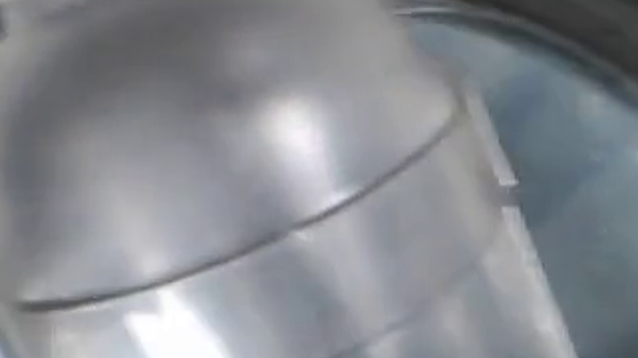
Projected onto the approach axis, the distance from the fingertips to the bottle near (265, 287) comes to 1.1 centimetres.
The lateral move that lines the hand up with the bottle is 0.8 centimetres to the left.
